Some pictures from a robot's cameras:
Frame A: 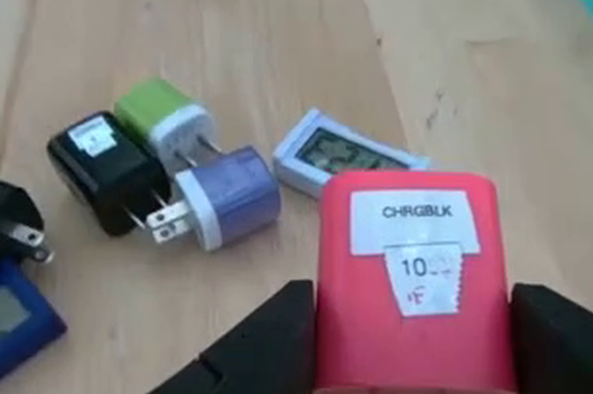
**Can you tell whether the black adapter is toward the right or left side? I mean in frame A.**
left

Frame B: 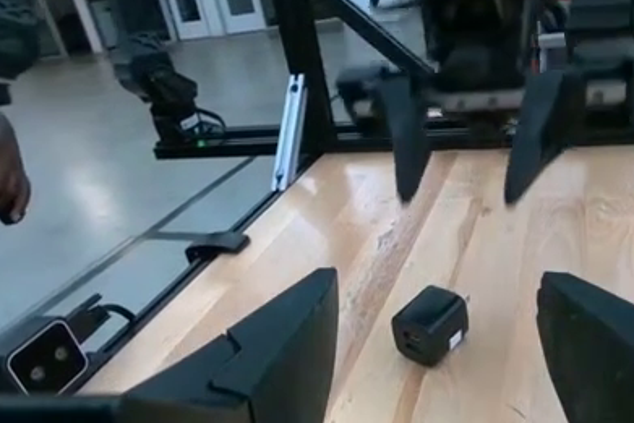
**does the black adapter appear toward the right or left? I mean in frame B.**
right

